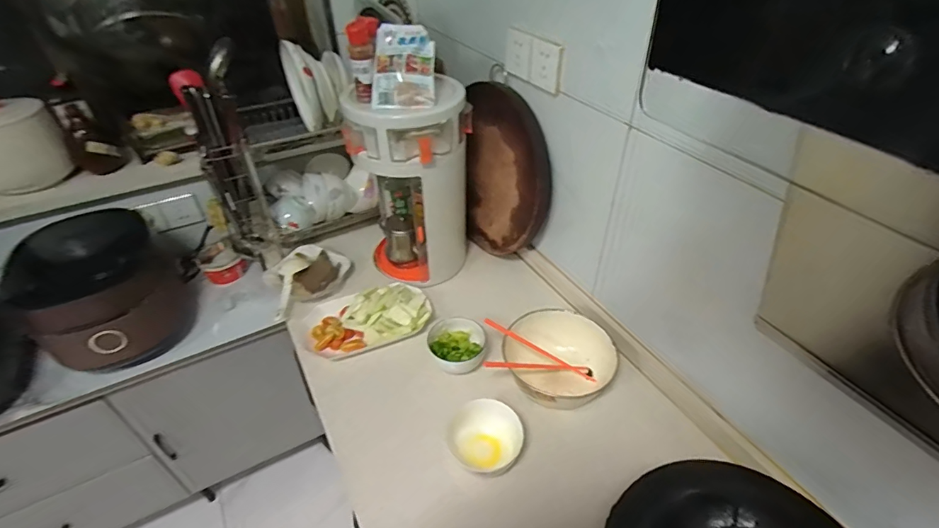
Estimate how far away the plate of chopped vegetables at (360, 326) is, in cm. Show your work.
Edge pixels: (304, 340), (431, 302)
Physical size ≈ 27.3 cm
Apparent size = sqrt((431 - 304)^2 + (340 - 302)^2) = 133 px
Focal length ≈ 470 px
Depth = focal length * physical size / apparent size = 470 * 27.3 / 133 = 96.5 cm
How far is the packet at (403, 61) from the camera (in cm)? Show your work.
Edge pixels: (403, 24), (403, 108)
Physical size ≈ 15.2 cm
Apparent size = 108 - 24 = 84 px
Depth = focal length * physical size / apparent size = 470 * 15.2 / 84 = 85.0 cm
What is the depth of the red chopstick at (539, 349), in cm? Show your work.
Edge pixels: (483, 320), (595, 379)
Physical size ≈ 23.9 cm
Apparent size = sqrt((595 - 483)^2 + (379 - 320)^2) = 127 px
Depth = focal length * physical size / apparent size = 470 * 23.9 / 127 = 88.4 cm
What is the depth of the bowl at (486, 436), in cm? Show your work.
Edge pixels: (447, 436), (524, 436)
Physical size ≈ 12.7 cm
Apparent size = 524 - 447 = 77 px
Depth = focal length * physical size / apparent size = 470 * 12.7 / 77 = 77.5 cm
